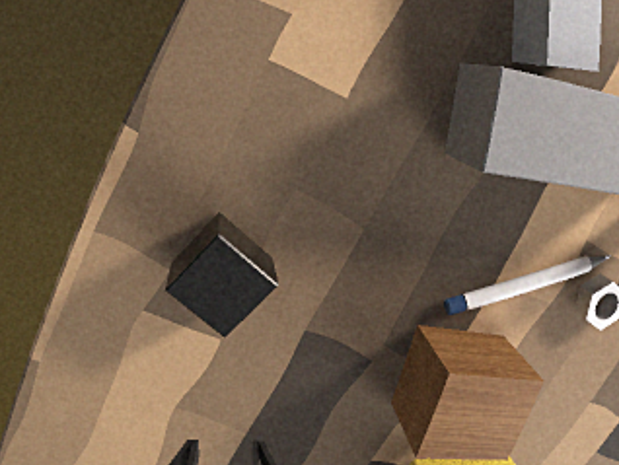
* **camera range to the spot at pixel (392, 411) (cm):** 31.0
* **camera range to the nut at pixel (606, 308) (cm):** 30.4
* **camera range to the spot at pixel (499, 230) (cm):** 28.4
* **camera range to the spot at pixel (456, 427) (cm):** 25.9
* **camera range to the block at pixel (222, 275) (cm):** 23.5
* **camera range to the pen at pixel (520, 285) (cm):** 28.7
